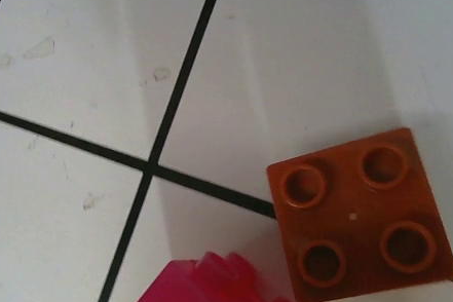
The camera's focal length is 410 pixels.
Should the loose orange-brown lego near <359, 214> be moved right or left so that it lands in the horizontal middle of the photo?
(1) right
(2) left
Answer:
2
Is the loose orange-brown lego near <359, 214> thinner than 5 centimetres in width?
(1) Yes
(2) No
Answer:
1
